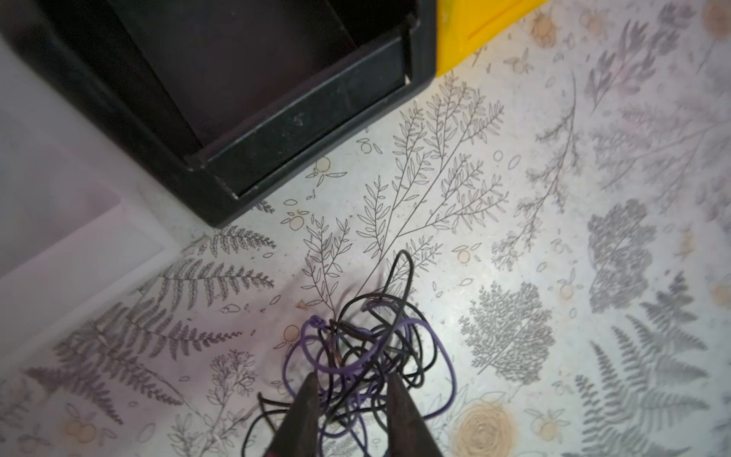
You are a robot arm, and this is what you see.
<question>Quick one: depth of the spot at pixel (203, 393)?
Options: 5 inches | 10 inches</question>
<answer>5 inches</answer>
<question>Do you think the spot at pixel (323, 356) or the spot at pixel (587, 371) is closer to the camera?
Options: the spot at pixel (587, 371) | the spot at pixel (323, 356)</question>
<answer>the spot at pixel (323, 356)</answer>
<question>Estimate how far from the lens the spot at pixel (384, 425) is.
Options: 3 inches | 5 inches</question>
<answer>5 inches</answer>
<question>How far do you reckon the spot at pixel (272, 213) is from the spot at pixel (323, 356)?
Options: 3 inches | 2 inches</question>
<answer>3 inches</answer>
